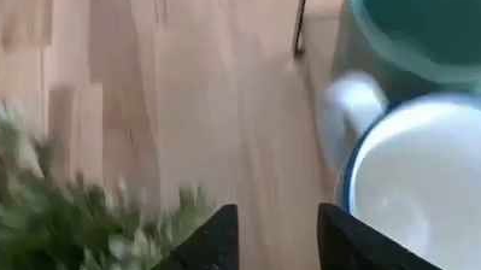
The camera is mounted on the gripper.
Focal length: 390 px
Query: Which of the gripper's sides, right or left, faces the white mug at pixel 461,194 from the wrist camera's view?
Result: right
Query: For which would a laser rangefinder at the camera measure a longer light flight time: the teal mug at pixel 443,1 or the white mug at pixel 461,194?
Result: the teal mug
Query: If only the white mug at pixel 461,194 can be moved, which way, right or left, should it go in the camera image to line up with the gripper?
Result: left
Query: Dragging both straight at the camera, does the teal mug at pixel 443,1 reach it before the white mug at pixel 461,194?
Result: no
